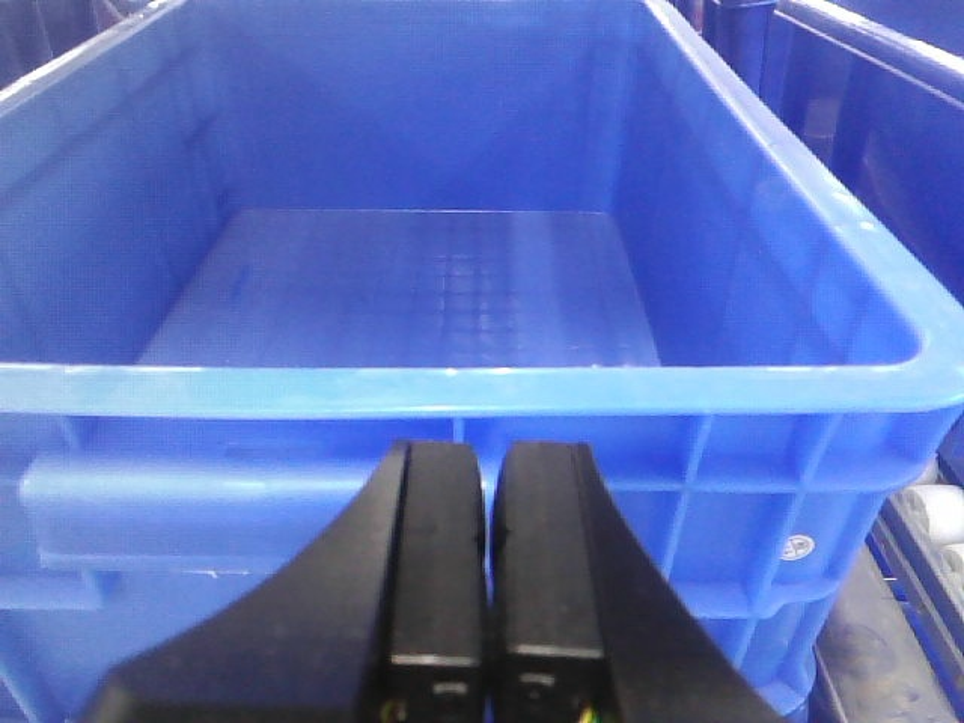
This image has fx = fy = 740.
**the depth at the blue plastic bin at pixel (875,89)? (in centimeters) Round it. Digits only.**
43

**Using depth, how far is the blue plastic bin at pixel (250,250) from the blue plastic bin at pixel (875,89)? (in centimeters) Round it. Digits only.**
41

